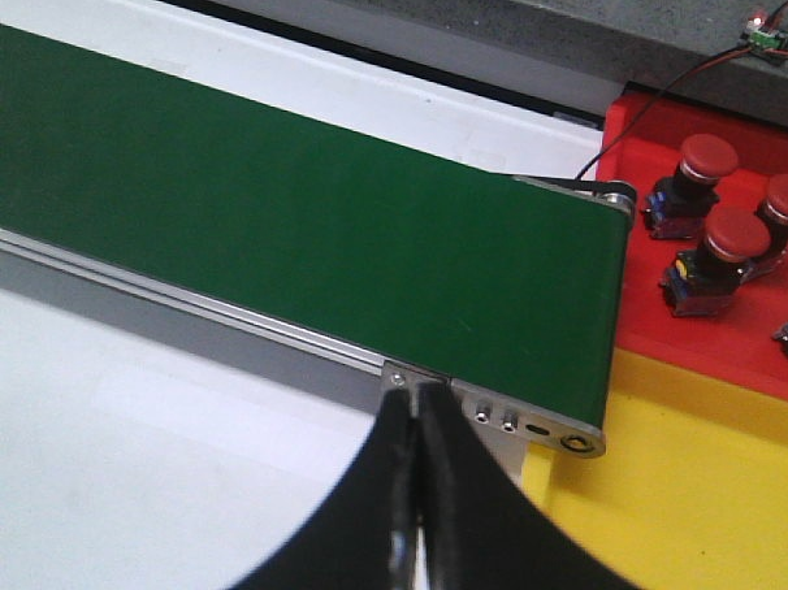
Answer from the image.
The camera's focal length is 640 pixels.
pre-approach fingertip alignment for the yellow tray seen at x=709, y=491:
16.3 centimeters right; 17.8 centimeters down
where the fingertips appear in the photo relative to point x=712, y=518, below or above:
above
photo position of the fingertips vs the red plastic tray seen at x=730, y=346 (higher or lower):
lower
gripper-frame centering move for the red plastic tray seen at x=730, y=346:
20.4 centimeters right; 12.9 centimeters down
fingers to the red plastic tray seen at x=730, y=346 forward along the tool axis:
28.2 centimeters
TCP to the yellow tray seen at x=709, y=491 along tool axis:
19.9 centimeters
